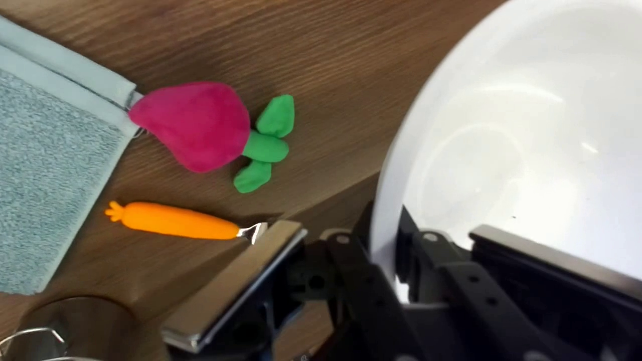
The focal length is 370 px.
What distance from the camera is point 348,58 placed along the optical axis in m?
0.293

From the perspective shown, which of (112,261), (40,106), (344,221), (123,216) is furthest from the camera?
(344,221)

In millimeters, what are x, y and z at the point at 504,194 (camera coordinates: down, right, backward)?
(8, 113, -228)

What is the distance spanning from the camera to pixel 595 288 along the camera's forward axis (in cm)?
10.0

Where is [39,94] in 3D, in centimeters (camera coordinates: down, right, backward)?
(-4.9, -15.7, -20.6)

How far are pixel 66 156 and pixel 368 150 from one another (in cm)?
22.6

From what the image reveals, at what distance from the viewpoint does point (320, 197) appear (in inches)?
13.18

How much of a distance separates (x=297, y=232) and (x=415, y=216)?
0.339 feet

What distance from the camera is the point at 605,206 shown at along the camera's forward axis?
219mm

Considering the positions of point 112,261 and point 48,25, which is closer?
point 48,25

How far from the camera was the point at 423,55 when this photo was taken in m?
0.315

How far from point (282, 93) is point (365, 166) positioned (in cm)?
10.3

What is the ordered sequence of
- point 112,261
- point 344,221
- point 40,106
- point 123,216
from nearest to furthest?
1. point 40,106
2. point 123,216
3. point 112,261
4. point 344,221

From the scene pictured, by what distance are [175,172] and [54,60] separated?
102 millimetres

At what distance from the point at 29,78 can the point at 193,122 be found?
87 millimetres

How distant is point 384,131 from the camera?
1.086 ft

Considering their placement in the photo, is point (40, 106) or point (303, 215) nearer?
point (40, 106)

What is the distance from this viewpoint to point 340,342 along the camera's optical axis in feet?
0.281

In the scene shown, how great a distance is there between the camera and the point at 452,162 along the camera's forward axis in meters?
0.214

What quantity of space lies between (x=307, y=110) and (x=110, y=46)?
0.141 meters

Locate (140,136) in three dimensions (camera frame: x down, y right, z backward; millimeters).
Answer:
(-32, -126, -257)

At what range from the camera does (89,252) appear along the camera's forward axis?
279mm

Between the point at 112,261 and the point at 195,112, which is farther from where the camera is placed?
the point at 112,261
